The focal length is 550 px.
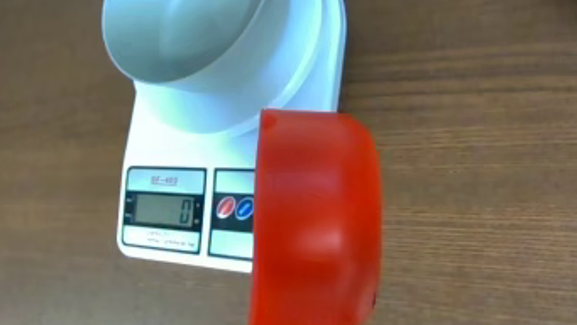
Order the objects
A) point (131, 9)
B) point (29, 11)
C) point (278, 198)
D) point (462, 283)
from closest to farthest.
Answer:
1. point (278, 198)
2. point (462, 283)
3. point (131, 9)
4. point (29, 11)

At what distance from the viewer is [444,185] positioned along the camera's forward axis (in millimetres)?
308

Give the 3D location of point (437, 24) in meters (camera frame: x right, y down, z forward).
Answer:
(0.088, -0.082, 0.334)

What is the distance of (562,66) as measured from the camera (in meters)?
0.297

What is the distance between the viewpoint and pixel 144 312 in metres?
0.377

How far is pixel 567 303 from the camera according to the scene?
0.268 m

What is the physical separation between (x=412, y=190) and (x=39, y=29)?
38.6cm

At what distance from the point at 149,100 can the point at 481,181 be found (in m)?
0.216

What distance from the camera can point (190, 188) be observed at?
35.9 centimetres

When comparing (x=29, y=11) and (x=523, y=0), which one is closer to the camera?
(x=523, y=0)

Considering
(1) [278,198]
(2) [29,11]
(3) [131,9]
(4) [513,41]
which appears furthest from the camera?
(2) [29,11]

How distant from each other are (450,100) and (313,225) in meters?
0.244

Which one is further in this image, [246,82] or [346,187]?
[246,82]

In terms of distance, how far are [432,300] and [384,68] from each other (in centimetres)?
14.0

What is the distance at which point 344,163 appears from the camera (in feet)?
0.335

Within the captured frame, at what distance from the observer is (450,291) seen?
29.3 centimetres

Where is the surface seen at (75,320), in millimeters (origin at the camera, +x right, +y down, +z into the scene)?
(-161, 120, 403)

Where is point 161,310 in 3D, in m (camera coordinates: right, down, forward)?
(-0.088, 0.102, 0.371)

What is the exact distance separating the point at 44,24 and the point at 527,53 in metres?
0.417

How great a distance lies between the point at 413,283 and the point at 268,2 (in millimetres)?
170

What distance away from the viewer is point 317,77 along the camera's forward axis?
332 mm

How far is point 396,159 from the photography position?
0.324 m

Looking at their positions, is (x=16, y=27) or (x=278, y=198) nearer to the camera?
(x=278, y=198)
